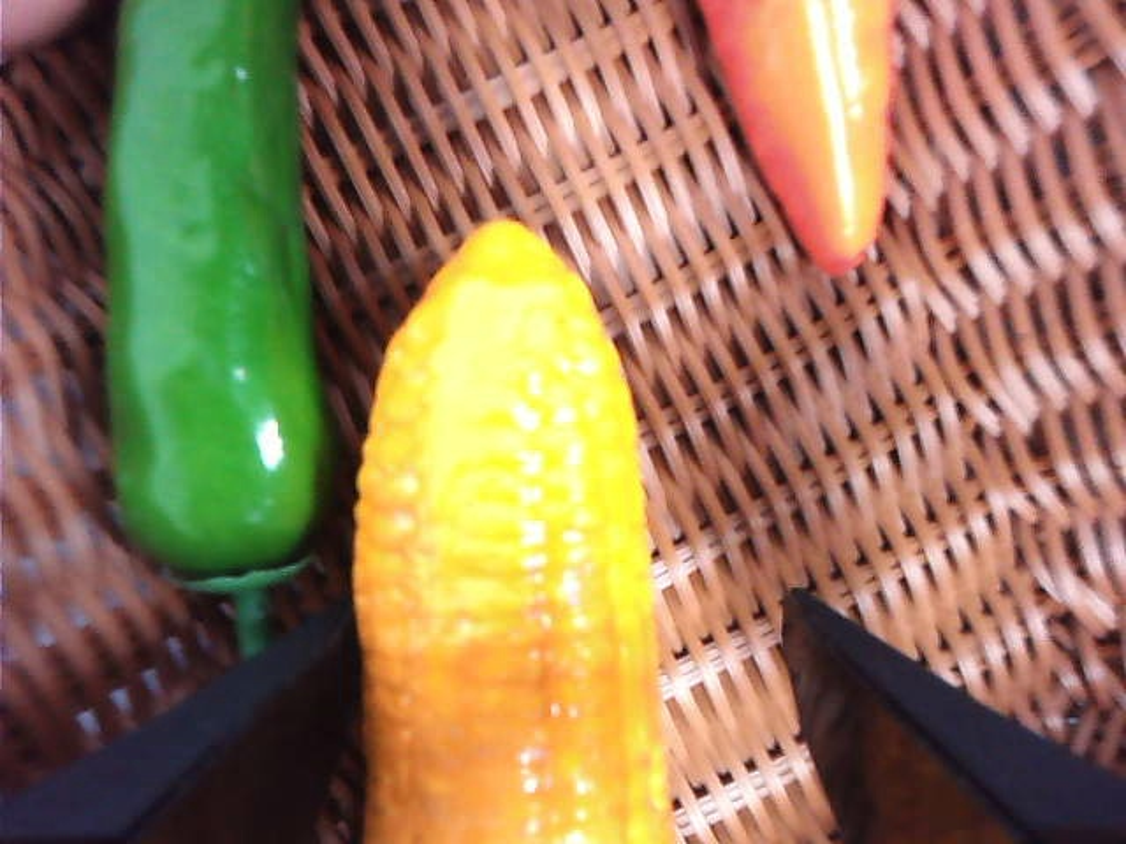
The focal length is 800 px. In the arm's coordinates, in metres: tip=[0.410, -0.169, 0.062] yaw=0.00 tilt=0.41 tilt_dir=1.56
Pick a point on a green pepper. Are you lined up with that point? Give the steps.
Green pepper: pixel (203, 299)
Where the gripper would land: (582, 614)
Error right in the picture ≈ -0.053 m
Error up in the picture ≈ 0.047 m
Picture right, in the arm's axes = (cos(yaw), sin(yaw)) = (cos(0.00), sin(0.00)) = (1.000, 0.000)
Picture up, in the arm's axes = (-sin(yaw), cos(yaw)) = (0.000, 1.000)
Move = error right × picture right + error up × picture up = -0.053 × (1.000, 0.000) + 0.047 × (0.000, 1.000) = (-0.053, 0.047) m
Goal = tip + move = (0.410, -0.169) + (-0.053, 0.047) = (0.357, -0.122) m
Length of the move = √((-0.053)² + 0.047²) = 0.071 m
Lined up (within 0.02 m)? 0.071 ≥ 0.02, so no
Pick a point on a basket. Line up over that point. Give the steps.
Basket: pixel (792, 440)
Where the gripper would land: (582, 614)
Error right in the picture ≈ 0.039 m
Error up in the picture ≈ 0.027 m
Picture right, in the arm's axes = (cos(yaw), sin(yaw)) = (cos(0.00), sin(0.00)) = (1.000, 0.000)
Picture up, in the arm's axes = (-sin(yaw), cos(yaw)) = (0.000, 1.000)
Move = error right × picture right + error up × picture up = 0.039 × (1.000, 0.000) + 0.027 × (0.000, 1.000) = (0.039, 0.027) m
Goal = tip + move = (0.410, -0.169) + (0.039, 0.027) = (0.449, -0.142) m
Length of the move = √(0.039² + 0.027²) = 0.047 m
Already lined up (within 0.02 m)? 0.047 ≥ 0.02, so no
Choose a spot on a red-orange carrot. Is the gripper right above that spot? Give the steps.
Red-orange carrot: pixel (813, 106)
Where the gripper would land: (582, 614)
Error right in the picture ≈ 0.037 m
Error up in the picture ≈ 0.078 m
Picture right, in the arm's axes = (cos(yaw), sin(yaw)) = (cos(0.00), sin(0.00)) = (1.000, 0.000)
Picture up, in the arm's axes = (-sin(yaw), cos(yaw)) = (0.000, 1.000)
Move = error right × picture right + error up × picture up = 0.037 × (1.000, 0.000) + 0.078 × (0.000, 1.000) = (0.037, 0.078) m
Goal = tip + move = (0.410, -0.169) + (0.037, 0.078) = (0.447, -0.091) m
Length of the move = √(0.037² + 0.078²) = 0.086 m
Lined up (within 0.02 m)? 0.086 ≥ 0.02, so no
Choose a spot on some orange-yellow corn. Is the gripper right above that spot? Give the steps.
Orange-yellow corn: pixel (511, 581)
Where the gripper would land: (582, 614)
Error right in the picture ≈ -0.009 m
Error up in the picture ≈ 0.010 m
Picture right, in the arm's axes = (cos(yaw), sin(yaw)) = (cos(0.00), sin(0.00)) = (1.000, 0.000)
Picture up, in the arm's axes = (-sin(yaw), cos(yaw)) = (0.000, 1.000)
Move = error right × picture right + error up × picture up = -0.009 × (1.000, 0.000) + 0.010 × (0.000, 1.000) = (-0.009, 0.010) m
Goal = tip + move = (0.410, -0.169) + (-0.009, 0.010) = (0.401, -0.159) m
Length of the move = √((-0.009)² + 0.010²) = 0.013 m
Lined up (within 0.02 m)? 0.013 < 0.02, so yes
